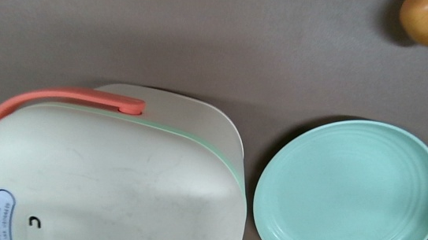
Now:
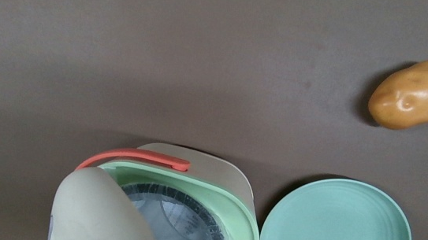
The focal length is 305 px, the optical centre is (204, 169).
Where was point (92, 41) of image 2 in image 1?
out of view
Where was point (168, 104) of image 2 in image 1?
[129, 31]
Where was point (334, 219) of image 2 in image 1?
[347, 172]
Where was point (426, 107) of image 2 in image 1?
out of view
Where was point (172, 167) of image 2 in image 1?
[119, 109]
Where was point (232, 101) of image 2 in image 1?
[213, 21]
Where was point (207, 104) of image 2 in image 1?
[180, 28]
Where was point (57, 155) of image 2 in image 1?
hidden
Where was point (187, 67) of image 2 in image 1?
out of view
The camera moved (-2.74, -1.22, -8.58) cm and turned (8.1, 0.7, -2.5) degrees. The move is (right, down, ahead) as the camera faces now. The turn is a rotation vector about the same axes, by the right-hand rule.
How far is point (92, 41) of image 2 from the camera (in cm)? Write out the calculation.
Match in image 1: out of view, so can't triangulate
Estimated depth ≈ 41.4 cm
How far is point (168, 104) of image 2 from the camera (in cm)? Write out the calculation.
Match in image 1: (129, 31)
Lens distortion: small
Corrected for the turn = (129, 31) rotated by (-8.1, -0.7, 2.5) degrees = (134, 77)
Parallax in x = 134 - 168 = -34 px
Pixels from centre = 134 - 204 = -70 px
Depth = (focal length × move right - pixels from centre × move ahead) / parallax = (305 × (-2.74) - (-70) × (-8.58)) / (-34) = (-835.7 - 600.6) / (-34) = -1436.3 / (-34) = 42.2 cm
